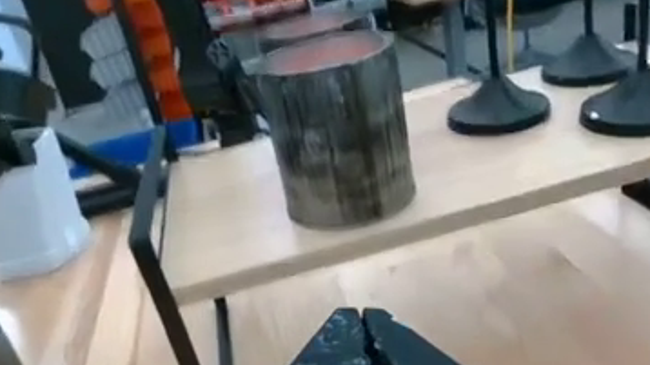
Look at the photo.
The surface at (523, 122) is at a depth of 39.4cm.
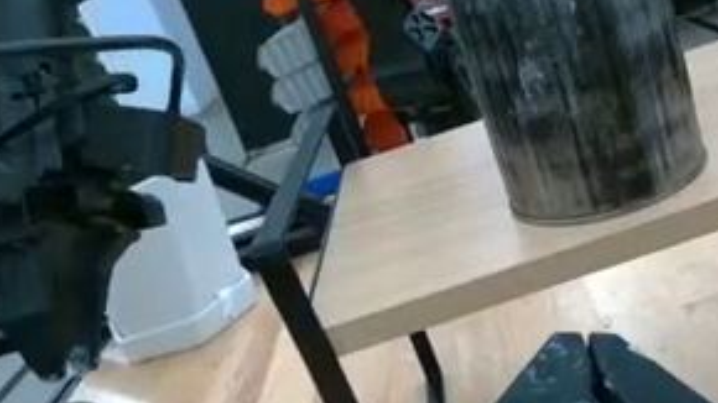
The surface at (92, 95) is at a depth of 42.5cm.
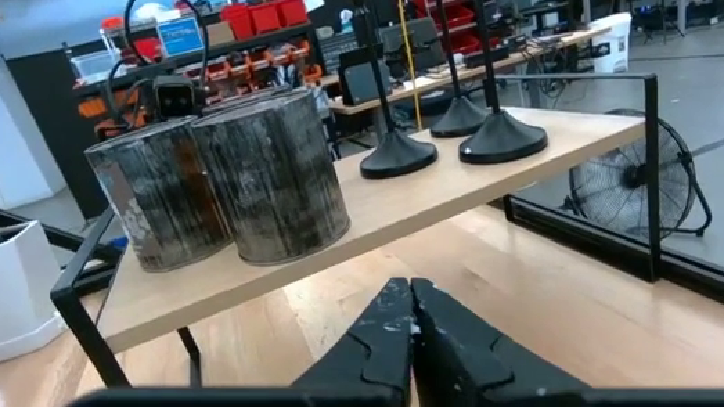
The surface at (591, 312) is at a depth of 37.4cm.
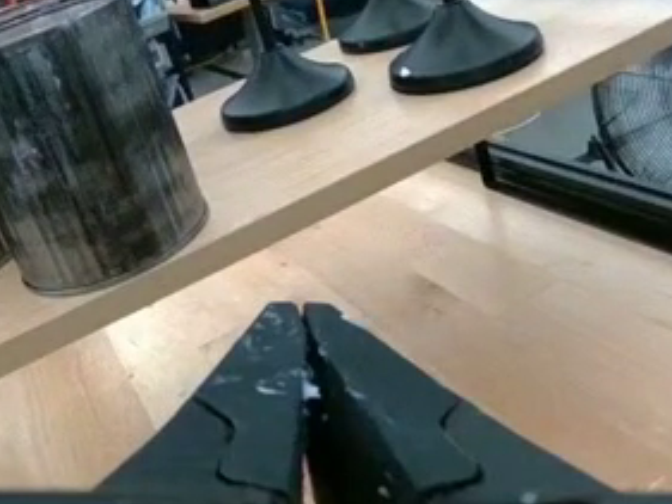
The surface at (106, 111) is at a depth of 25.5cm.
